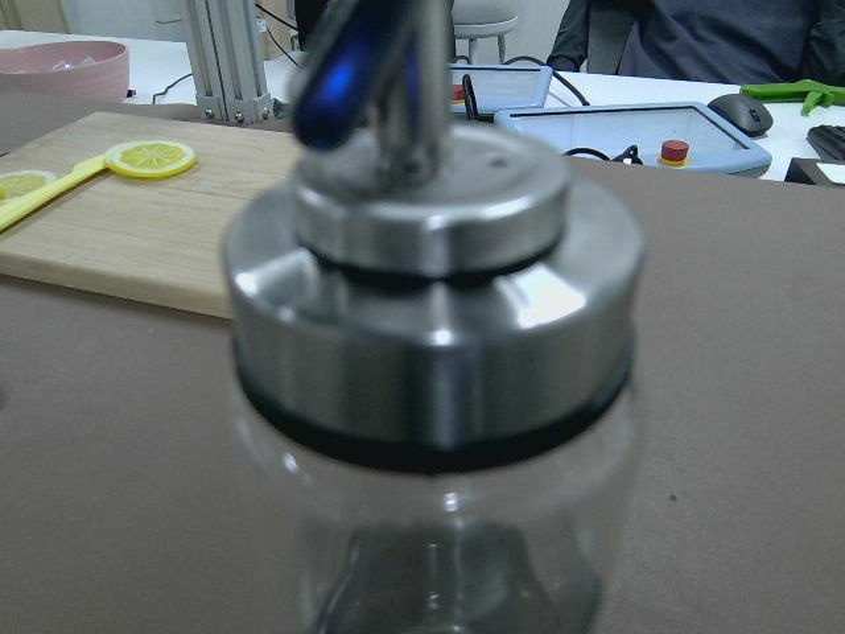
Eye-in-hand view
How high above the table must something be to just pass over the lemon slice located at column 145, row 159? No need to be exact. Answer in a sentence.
Its top is 3 centimetres up.

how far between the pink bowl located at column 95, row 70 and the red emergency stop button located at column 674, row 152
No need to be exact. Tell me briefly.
approx 79 centimetres

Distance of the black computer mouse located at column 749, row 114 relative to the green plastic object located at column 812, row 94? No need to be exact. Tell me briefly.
Roughly 20 centimetres.

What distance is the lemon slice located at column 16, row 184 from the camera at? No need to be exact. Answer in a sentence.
I'd estimate 43 centimetres.

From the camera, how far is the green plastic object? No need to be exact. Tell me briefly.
Around 96 centimetres.

